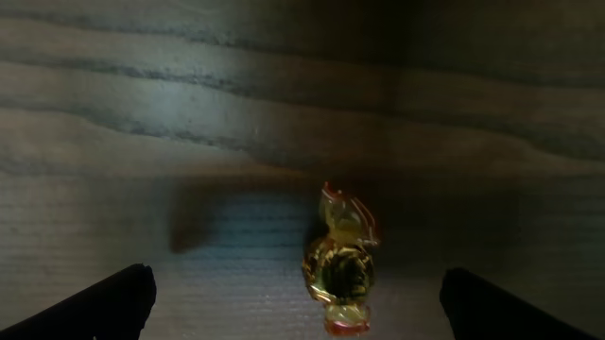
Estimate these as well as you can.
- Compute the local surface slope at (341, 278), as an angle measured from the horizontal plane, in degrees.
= 11
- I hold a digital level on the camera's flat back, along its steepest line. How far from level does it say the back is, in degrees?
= 18
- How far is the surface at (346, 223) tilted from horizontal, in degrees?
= 19
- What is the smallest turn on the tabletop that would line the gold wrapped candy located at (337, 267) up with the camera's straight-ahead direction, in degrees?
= 1
